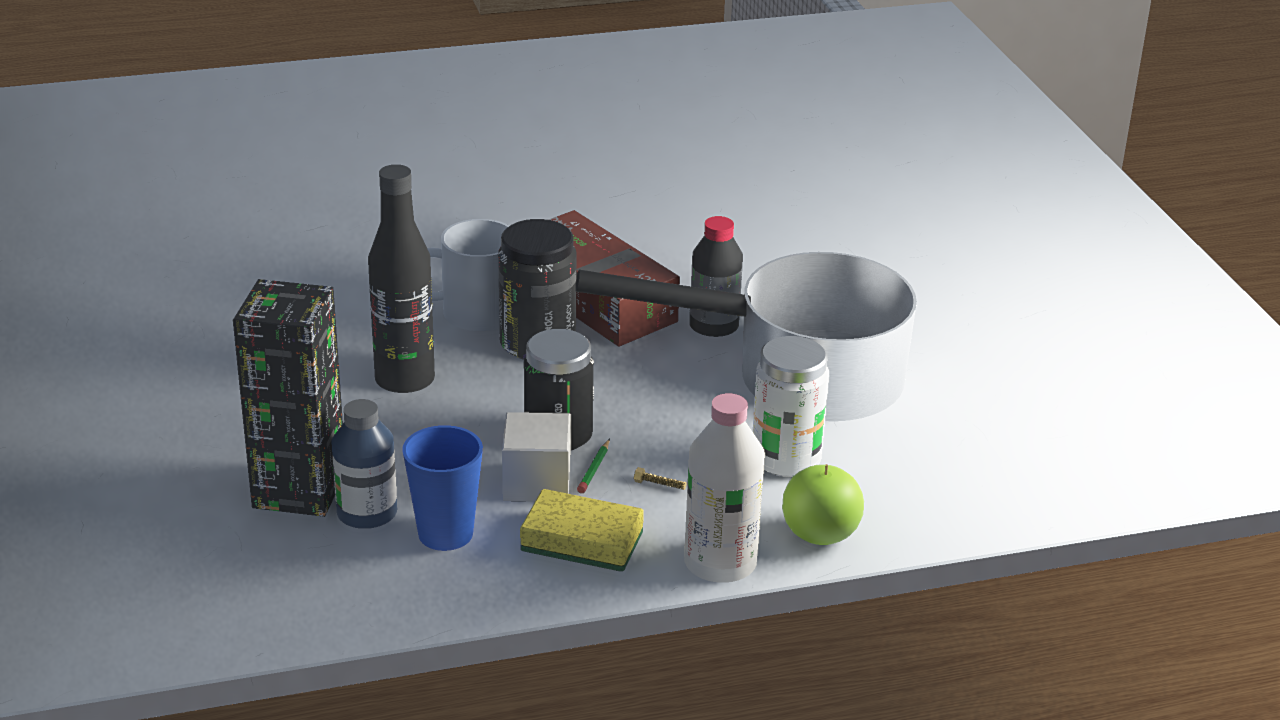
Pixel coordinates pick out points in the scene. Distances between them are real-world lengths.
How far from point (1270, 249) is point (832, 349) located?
2338 mm

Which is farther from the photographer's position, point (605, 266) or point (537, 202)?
point (537, 202)

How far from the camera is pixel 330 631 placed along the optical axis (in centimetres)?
168.5

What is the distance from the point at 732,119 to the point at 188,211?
68.5cm

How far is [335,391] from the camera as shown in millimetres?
1805

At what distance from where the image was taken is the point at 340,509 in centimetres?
180.4

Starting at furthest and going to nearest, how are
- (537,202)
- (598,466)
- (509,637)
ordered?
(537,202)
(598,466)
(509,637)

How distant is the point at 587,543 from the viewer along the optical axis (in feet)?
5.752

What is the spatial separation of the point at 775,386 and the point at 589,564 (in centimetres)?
23.8

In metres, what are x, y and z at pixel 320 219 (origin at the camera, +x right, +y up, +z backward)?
(-0.363, 0.160, -2.276)

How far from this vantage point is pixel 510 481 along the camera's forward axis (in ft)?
5.998

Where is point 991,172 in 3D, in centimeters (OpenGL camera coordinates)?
(42.3, 22.6, -241.2)

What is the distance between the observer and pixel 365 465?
1.765 meters

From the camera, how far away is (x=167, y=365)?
2017 mm

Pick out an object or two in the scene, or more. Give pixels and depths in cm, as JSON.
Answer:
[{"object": "sponge", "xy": [582, 530], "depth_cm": 176.5}, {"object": "cup", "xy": [443, 484], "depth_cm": 172.8}]

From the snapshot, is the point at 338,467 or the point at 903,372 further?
the point at 903,372

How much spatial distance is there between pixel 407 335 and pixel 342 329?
156 millimetres

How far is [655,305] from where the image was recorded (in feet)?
6.803
